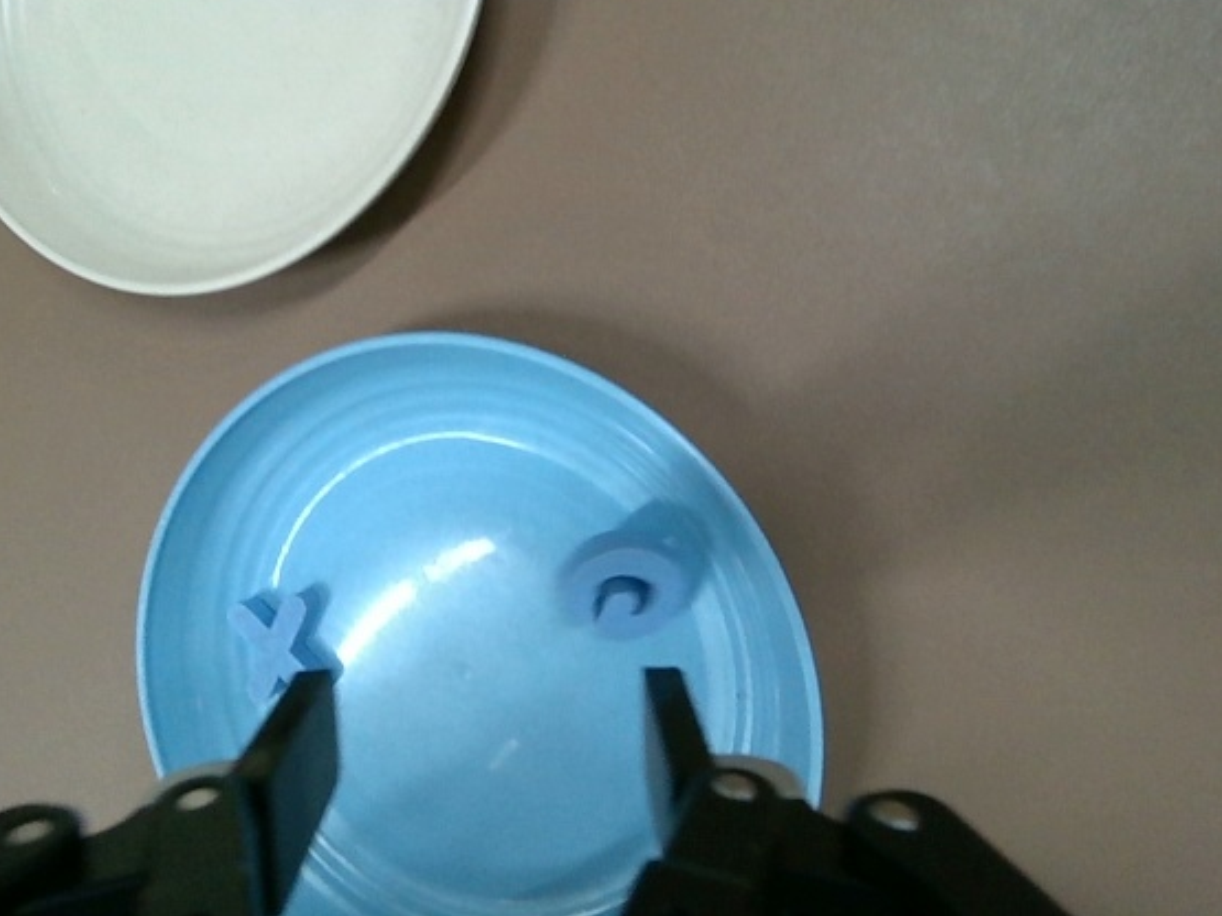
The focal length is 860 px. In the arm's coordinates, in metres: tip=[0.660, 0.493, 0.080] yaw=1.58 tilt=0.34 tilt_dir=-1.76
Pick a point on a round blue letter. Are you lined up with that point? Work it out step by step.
Round blue letter: at (628, 584)
Where the gripper would land: (589, 600)
Gap right in the image ≈ 0.011 m
Gap up in the image ≈ 0.006 m
Image right, in the arm's axes = (cos(yaw), sin(yaw)) = (cos(1.58), sin(1.58)) = (-0.009, 1.000)
Image up, in the arm's axes = (-sin(yaw), cos(yaw)) = (-1.000, -0.009)
Move = gap right × image right + gap up × image up = 0.011 × (-0.009, 1.000) + 0.006 × (-1.000, -0.009) = (-0.006, 0.011) m
New position = tip + move = (0.660, 0.493) + (-0.006, 0.011) = (0.654, 0.504) m
Length of the move = √((-0.006)² + 0.011²) = 0.013 m
Lined up (within 0.02 m)? 0.013 < 0.02, so yes
